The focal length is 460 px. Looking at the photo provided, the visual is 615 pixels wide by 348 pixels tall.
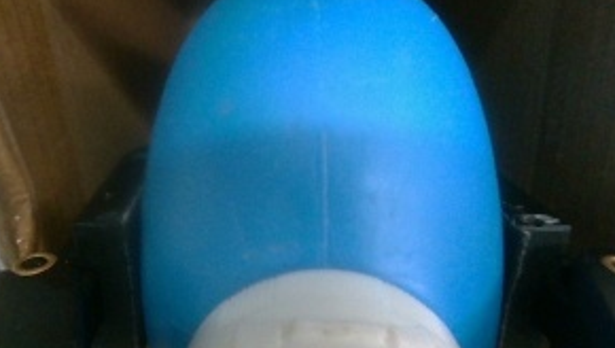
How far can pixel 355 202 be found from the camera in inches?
2.62

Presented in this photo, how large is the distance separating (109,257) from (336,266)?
0.118ft

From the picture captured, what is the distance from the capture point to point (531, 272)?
0.268 ft

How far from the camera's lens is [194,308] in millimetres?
69

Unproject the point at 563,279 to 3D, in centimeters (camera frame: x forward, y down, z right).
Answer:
(8.1, 1.7, 4.1)

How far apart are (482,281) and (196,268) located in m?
0.044

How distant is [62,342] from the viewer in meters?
0.054

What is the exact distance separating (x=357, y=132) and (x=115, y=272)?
44 millimetres

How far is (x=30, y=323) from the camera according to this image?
0.056 meters

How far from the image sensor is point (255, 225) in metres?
0.067

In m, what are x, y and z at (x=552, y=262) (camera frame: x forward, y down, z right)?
(0.081, 0.014, 0.040)

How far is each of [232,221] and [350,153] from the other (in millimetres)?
20

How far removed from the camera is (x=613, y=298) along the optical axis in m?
0.069

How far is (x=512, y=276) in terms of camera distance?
82mm

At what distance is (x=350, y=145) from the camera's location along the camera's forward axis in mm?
67

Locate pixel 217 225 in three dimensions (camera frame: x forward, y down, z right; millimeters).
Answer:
(68, 8, -14)
